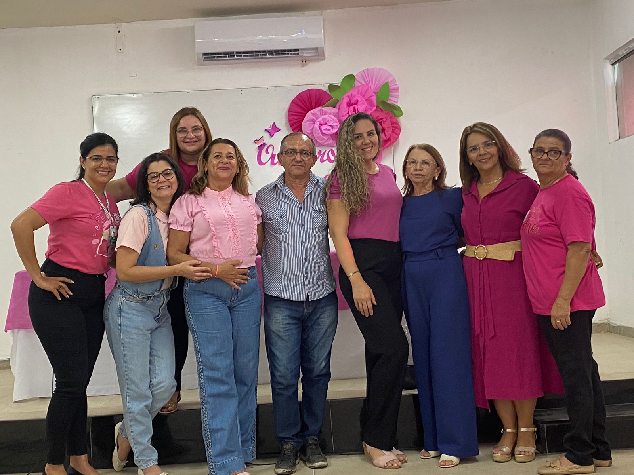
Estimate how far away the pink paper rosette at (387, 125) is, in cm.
485.9
